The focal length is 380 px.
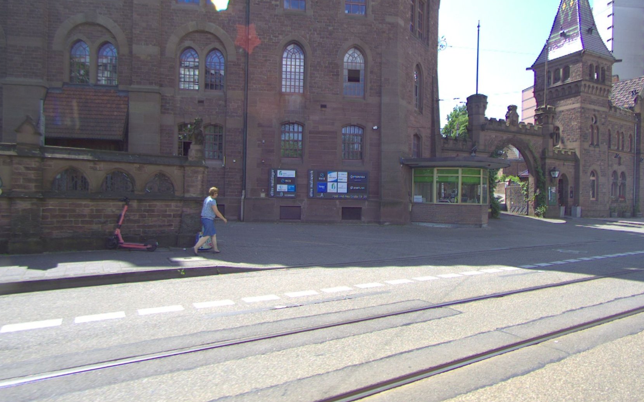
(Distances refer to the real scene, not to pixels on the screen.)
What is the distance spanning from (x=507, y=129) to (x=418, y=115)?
27.9ft

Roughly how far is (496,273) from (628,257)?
5308 mm

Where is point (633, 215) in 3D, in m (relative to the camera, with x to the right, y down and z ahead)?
(22.27, 0.99, 27.86)

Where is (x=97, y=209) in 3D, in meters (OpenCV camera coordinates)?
(-5.29, 0.19, 8.87)

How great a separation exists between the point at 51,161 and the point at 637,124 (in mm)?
41507

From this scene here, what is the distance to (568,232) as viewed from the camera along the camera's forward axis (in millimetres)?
17192

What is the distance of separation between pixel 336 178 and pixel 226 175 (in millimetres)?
5289

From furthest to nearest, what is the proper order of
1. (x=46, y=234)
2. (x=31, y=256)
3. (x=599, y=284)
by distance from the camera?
(x=46, y=234), (x=31, y=256), (x=599, y=284)

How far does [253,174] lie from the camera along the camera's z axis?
18.1 metres

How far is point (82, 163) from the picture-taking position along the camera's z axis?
8700mm

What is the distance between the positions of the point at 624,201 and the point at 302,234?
3282 centimetres

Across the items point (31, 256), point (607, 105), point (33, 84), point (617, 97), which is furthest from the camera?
point (617, 97)

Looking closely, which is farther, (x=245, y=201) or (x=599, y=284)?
(x=245, y=201)

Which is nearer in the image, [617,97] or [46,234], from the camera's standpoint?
[46,234]

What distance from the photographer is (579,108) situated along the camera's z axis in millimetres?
28758

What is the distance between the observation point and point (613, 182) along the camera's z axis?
3221cm

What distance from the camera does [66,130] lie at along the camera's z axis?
53.3ft

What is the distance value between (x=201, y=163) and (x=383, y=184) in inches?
417

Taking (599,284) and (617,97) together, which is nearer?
(599,284)

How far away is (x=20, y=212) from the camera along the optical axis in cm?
803

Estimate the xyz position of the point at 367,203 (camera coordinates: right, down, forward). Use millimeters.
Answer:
(2217, 104, 18875)

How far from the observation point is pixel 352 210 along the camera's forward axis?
18.9 meters

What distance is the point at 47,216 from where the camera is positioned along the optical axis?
8321 mm
